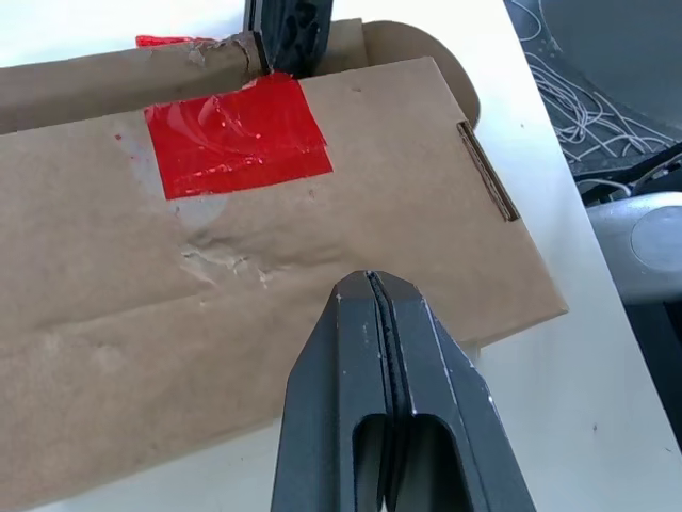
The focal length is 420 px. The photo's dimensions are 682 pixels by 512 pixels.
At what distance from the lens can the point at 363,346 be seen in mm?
66

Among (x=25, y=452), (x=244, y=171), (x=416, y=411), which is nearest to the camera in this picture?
(x=416, y=411)

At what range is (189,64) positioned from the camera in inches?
5.15

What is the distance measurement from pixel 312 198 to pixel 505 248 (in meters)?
0.051

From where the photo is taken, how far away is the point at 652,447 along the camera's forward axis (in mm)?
141

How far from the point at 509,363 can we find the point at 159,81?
14.8cm

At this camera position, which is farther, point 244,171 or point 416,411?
point 244,171

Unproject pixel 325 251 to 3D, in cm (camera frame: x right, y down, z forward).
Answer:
(-0.4, -0.2, 10.7)

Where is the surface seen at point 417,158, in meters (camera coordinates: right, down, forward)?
(0.022, -0.029, 0.121)

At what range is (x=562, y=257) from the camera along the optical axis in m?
0.168

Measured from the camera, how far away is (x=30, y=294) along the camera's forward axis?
94 millimetres

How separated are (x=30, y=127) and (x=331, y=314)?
11.4cm

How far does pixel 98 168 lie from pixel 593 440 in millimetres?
174

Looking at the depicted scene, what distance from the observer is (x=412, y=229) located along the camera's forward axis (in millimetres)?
111

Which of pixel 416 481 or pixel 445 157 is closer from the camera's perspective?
pixel 416 481

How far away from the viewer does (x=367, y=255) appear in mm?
107

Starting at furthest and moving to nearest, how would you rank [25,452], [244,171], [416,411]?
[244,171]
[25,452]
[416,411]

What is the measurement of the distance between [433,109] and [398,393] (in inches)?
3.79

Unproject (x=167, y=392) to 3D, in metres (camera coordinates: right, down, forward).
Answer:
(-0.033, 0.026, 0.081)

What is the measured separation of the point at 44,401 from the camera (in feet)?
0.284

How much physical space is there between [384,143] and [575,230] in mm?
103

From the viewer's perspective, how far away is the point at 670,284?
0.322 m
